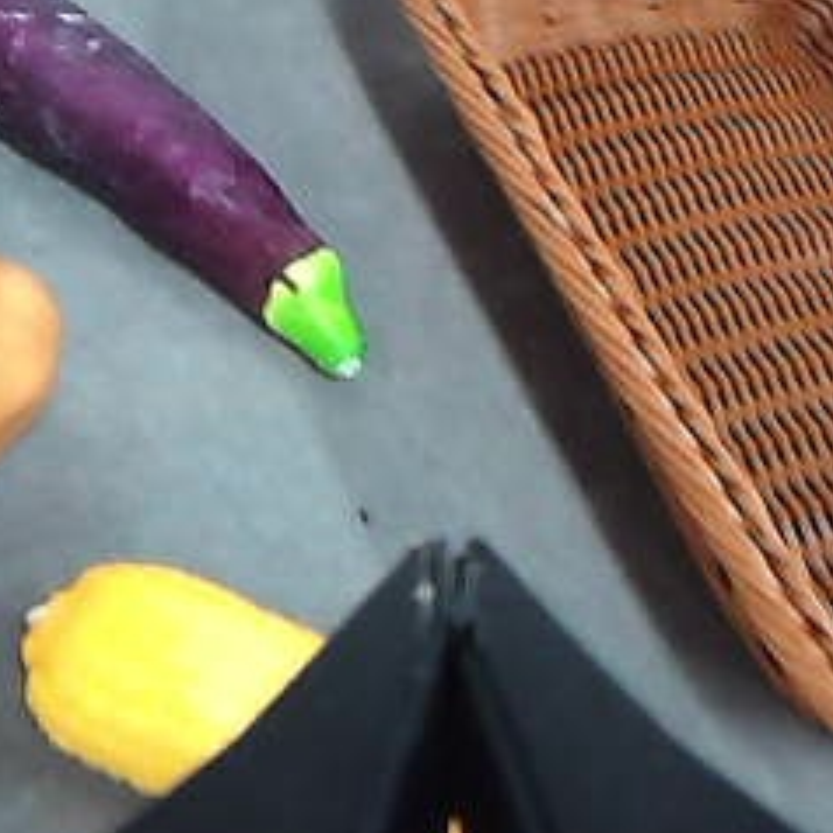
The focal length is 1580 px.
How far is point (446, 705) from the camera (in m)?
0.112
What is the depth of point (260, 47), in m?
0.506
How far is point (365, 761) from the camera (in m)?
0.093
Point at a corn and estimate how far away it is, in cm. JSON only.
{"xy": [162, 677], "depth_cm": 31.7}
